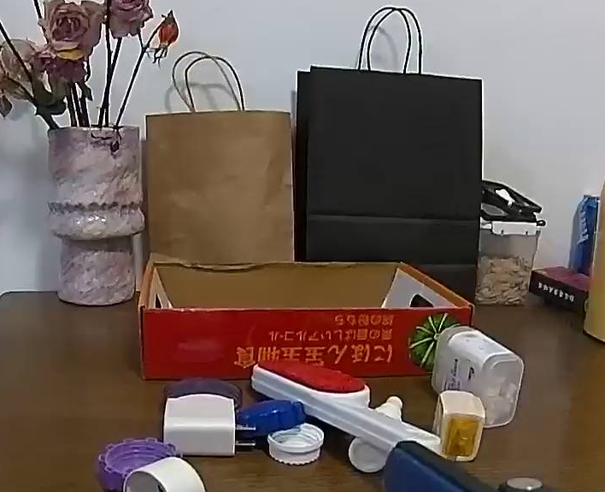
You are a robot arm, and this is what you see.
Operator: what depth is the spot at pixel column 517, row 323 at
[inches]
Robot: 32.7
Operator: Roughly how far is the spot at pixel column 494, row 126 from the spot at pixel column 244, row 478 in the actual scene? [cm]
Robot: 76.1
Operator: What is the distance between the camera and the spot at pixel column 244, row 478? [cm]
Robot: 40.9
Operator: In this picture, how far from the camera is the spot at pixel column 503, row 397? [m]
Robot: 0.503
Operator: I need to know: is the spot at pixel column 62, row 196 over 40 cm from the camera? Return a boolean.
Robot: true
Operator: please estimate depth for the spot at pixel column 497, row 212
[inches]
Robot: 35.3
